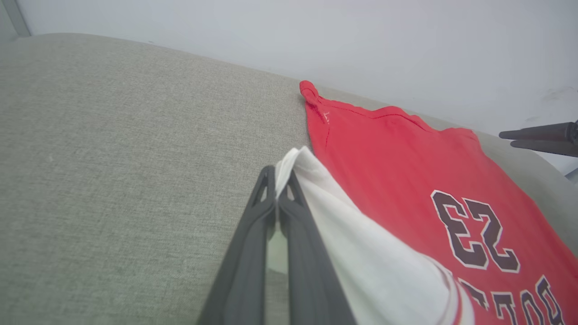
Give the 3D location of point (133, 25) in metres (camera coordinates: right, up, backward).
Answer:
(-0.328, 0.281, -0.459)

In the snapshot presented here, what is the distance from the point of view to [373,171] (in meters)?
0.248

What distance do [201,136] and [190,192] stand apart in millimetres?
64

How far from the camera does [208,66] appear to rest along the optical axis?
32.9 cm

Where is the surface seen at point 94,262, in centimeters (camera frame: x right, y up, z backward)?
(-11.6, -6.4, -12.8)

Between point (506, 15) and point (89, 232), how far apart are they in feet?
2.560

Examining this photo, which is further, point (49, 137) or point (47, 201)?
point (49, 137)

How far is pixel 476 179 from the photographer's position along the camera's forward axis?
299 mm

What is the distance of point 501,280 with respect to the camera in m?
0.198

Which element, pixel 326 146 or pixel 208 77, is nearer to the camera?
pixel 326 146

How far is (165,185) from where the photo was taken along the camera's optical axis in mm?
171

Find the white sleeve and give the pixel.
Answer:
(361,253)

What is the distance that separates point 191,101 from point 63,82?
13.1 cm

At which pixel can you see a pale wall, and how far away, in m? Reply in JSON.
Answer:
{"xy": [316, 41], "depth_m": 0.492}

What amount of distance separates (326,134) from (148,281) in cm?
21.3

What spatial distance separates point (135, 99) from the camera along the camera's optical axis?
228 millimetres

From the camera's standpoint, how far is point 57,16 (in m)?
0.439

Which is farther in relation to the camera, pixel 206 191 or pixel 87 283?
pixel 206 191

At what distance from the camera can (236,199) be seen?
7.02 inches
